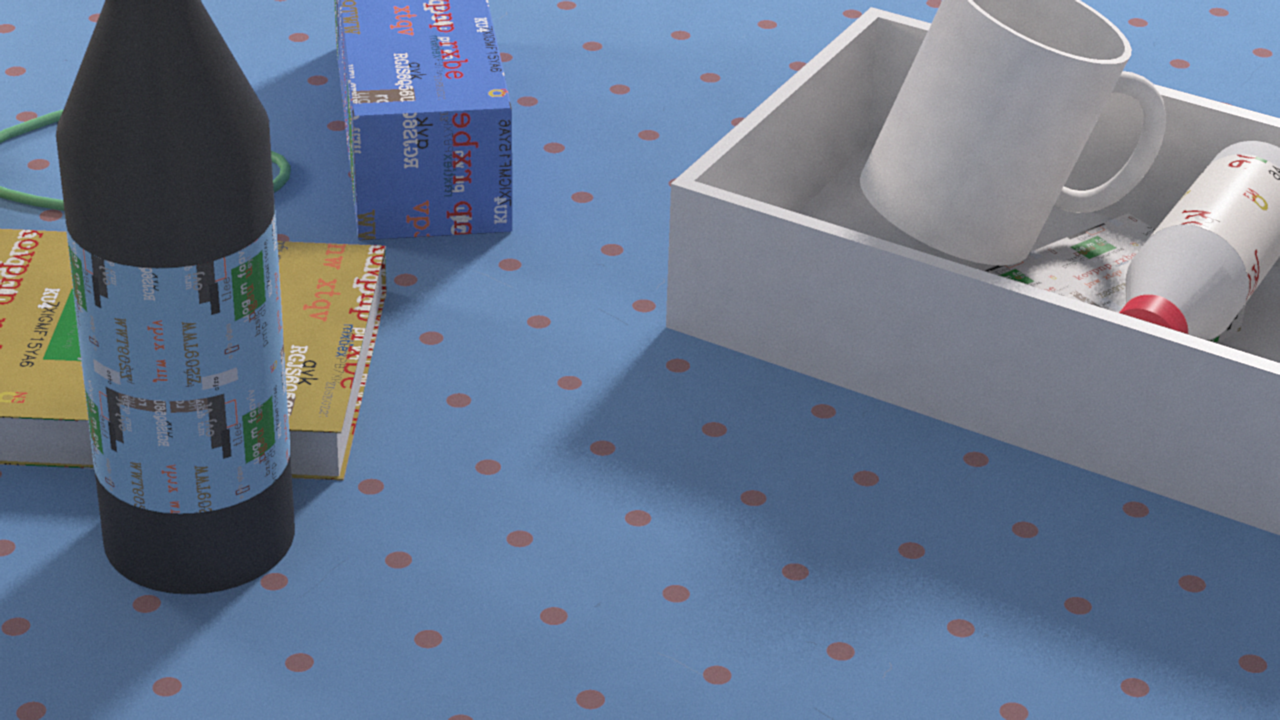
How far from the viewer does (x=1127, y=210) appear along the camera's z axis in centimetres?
125.2

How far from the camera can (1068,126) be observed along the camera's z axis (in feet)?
3.69

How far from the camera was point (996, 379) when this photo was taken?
3.596ft

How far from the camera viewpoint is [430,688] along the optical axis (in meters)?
0.97

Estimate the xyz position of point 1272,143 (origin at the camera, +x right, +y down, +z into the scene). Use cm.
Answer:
(29.0, -9.9, 119.5)

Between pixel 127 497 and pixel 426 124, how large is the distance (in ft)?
0.91

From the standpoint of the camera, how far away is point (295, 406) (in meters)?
1.08

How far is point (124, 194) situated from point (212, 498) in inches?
5.35

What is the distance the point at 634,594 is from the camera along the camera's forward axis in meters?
1.02

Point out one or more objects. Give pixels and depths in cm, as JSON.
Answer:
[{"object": "box", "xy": [425, 117], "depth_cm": 119.7}, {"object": "mug", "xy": [1004, 125], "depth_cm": 112.0}]

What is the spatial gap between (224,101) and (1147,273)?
0.41 m

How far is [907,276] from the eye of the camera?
1.09 m

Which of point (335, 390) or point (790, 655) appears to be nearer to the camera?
point (790, 655)

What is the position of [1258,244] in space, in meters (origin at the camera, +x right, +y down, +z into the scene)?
(0.266, -0.050, 1.123)

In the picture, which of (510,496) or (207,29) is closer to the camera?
(207,29)

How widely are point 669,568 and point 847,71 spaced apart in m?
0.33

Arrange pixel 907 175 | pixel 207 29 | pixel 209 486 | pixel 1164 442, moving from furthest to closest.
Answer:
pixel 907 175 → pixel 1164 442 → pixel 209 486 → pixel 207 29

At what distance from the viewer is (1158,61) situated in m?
1.40
